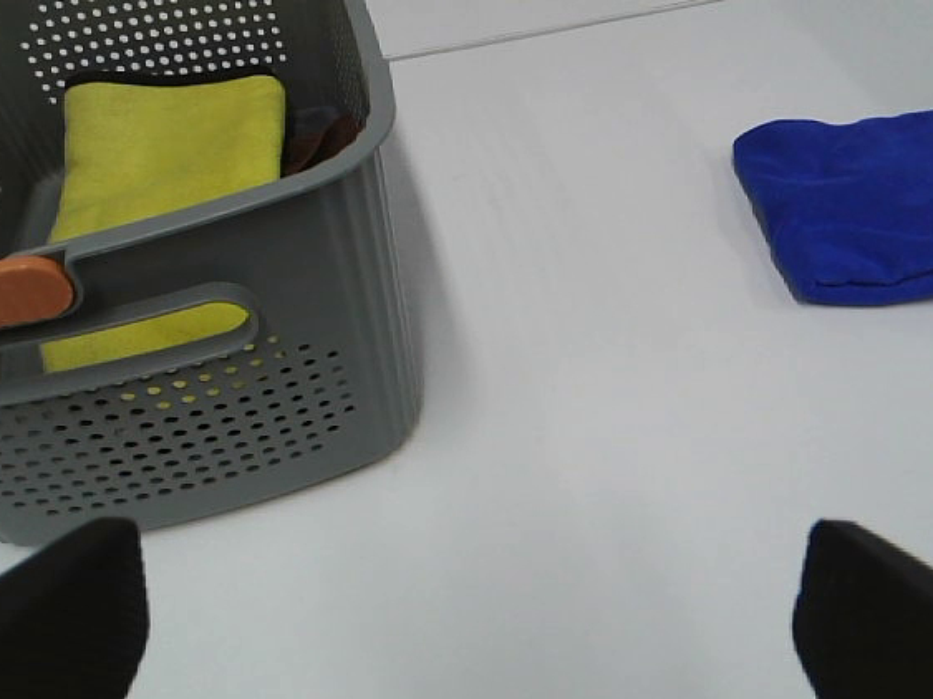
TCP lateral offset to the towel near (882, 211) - 23.6 centimetres right
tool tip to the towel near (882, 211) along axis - 36.4 centimetres
